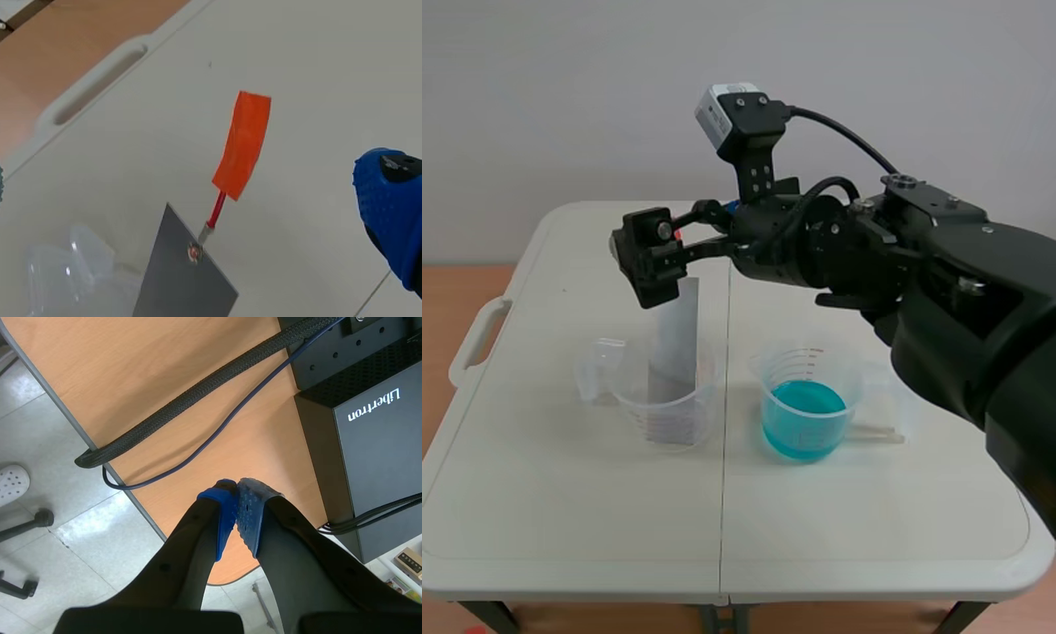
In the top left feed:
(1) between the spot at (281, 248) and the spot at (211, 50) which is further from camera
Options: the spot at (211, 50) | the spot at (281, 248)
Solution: the spot at (211, 50)
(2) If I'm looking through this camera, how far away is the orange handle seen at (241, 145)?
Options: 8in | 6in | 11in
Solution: 6in
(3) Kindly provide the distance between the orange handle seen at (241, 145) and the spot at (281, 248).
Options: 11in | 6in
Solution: 6in
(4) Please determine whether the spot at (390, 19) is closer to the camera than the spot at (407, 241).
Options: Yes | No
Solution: No
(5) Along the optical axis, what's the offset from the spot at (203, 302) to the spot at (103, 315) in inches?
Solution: 5in
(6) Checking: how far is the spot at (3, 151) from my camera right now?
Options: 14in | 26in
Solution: 26in
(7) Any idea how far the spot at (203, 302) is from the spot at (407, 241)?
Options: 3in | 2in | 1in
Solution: 3in
